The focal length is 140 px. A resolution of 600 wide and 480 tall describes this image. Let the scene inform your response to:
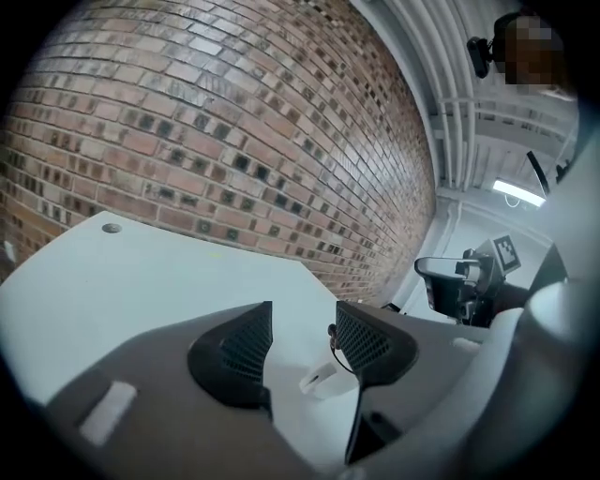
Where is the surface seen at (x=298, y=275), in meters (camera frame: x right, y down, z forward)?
(-0.013, 0.157, 0.560)

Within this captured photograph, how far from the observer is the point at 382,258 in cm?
132.6

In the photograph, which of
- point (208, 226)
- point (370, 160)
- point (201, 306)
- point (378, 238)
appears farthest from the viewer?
point (378, 238)

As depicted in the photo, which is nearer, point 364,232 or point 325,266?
point 325,266

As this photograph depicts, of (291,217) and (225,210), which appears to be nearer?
(225,210)

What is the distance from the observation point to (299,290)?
461mm

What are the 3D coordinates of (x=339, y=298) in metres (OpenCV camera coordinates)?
(0.324, 0.531, 1.128)

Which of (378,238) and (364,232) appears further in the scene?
(378,238)

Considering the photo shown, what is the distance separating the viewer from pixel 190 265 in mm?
303

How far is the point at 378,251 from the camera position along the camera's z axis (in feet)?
3.923

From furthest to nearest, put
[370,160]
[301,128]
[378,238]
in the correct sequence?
[378,238] > [370,160] > [301,128]

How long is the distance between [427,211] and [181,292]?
292.2 cm

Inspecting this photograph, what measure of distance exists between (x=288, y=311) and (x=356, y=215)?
0.681 metres

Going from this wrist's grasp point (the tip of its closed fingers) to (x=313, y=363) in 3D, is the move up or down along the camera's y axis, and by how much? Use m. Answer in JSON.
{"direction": "down", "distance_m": 0.200}

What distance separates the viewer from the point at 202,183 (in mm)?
365

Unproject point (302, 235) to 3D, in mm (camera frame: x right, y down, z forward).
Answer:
(2, -4, 651)

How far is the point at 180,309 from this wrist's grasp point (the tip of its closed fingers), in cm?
25.5

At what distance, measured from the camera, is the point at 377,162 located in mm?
747

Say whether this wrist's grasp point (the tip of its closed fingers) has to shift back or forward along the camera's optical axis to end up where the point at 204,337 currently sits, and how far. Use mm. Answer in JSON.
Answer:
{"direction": "back", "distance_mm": 62}

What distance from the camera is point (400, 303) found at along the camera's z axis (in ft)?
8.416

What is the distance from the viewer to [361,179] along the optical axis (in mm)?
723

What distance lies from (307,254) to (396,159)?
940 mm

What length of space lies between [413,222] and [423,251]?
1.562 m

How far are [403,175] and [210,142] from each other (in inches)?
52.07

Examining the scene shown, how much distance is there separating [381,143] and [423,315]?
3280 millimetres

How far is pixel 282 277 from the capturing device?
489mm

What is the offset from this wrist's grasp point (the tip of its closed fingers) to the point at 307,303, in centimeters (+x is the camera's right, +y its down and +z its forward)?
(1.1, 15.3, 30.2)
